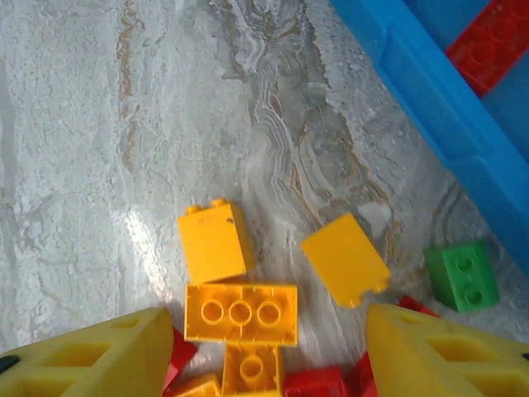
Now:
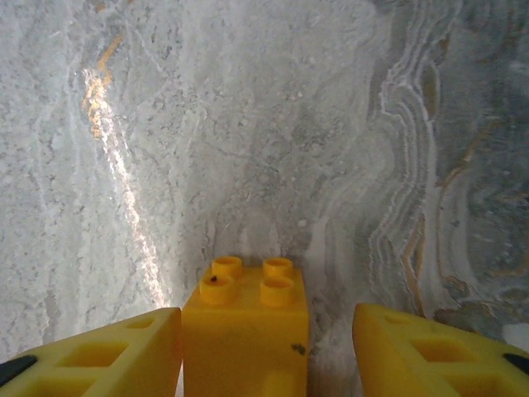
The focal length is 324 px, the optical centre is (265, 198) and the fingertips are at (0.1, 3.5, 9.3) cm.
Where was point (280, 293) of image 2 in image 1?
[218, 201]
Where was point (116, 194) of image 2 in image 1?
[145, 196]
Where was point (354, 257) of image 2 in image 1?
[266, 193]
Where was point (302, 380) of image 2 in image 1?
[235, 235]
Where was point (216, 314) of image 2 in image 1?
[193, 216]
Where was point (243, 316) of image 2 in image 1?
[203, 213]
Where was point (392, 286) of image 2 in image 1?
[291, 202]
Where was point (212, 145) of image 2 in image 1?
[185, 159]
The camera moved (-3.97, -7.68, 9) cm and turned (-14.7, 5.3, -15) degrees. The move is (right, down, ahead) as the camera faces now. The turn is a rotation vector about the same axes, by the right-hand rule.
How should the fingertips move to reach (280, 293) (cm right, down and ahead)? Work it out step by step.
Match in image 1: (218, 201)
Lens distortion: small
Without the rotation = (218, 201) rotated by (14.7, -5.3, 15) degrees = (197, 99)
Parallax in y = 99 - 293 = -194 px
Pixels from centre = 99 - 198 = -99 px
Depth = (focal length * move down - pixels from centre * move ahead) / parallax = (324 * (-7.68) - (-99) * 9) / (-194) = (-2488.32 - (-891)) / (-194) = -1597.32 / (-194) = 8.2 cm
Right of the camera = (x - centre x) * depth / focal length = (280 - 265) * 8.2 / 324 = 0.4 cm
Down from the camera = (y - centre y) * depth / focal length = (293 - 198) * 8.2 / 324 = 2.4 cm
From the fingertips = (right, down, depth) - fingertips = (0.4, 2.4, 8.2) - (0.1, 3.5, 9.3) = (0.3, -1.1, -1.1) cm
Is that point where the fingertips would close? maybe
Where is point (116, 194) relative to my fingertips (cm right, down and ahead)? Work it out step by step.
Match in image 1: (145, 196)
Lens distortion: small
Without the rotation = (145, 196) rotated by (14.7, -5.3, 15) degrees = (119, 71)
Parallax in y = 71 - 194 = -123 px
Pixels from centre = 71 - 198 = -127 px
Depth = (focal length * move down - pixels from centre * move ahead) / parallax = (324 * (-7.68) - (-127) * 9) / (-123) = (-2488.32 - (-1143)) / (-123) = -1345.32 / (-123) = 10.9 cm
Right of the camera = (x - centre x) * depth / focal length = (116 - 265) * 10.9 / 324 = -5.0 cm
Down from the camera = (y - centre y) * depth / focal length = (194 - 198) * 10.9 / 324 = -0.1 cm
From the fingertips = (right, down, depth) - fingertips = (-5.0, -0.1, 10.9) - (0.1, 3.5, 9.3) = (-5.1, -3.6, 1.6) cm
Is that point where the fingertips would close? no
